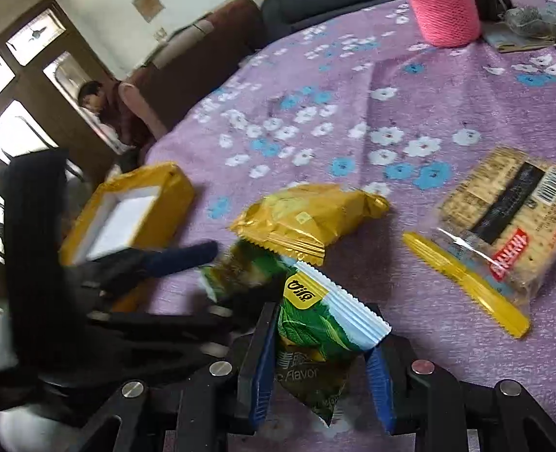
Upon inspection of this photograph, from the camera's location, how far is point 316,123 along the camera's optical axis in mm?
280

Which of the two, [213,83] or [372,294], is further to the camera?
[213,83]

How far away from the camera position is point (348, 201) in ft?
0.496

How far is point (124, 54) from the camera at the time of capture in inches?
96.03

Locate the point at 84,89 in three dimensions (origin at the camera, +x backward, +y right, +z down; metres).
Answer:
(-1.422, -1.222, -0.824)

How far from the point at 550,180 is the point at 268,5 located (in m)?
1.715

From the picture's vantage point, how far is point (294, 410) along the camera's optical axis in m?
0.133

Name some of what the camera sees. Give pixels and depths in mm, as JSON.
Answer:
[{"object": "yellow packet", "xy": [306, 216], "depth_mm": 139}, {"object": "crackers", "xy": [516, 221], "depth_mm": 108}]

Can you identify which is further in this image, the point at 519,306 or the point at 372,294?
the point at 372,294

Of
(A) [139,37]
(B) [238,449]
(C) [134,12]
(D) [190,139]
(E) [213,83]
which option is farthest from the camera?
(A) [139,37]

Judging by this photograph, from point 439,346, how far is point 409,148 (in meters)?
0.141

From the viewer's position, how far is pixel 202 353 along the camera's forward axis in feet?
0.359

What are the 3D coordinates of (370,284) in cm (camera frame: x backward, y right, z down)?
(-15.5, 4.9, 3.2)

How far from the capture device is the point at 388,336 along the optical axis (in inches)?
3.52

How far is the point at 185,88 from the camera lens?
4.336ft

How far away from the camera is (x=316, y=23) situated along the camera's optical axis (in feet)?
4.060

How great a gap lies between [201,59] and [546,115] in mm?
1542

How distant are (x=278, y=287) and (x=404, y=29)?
417 mm
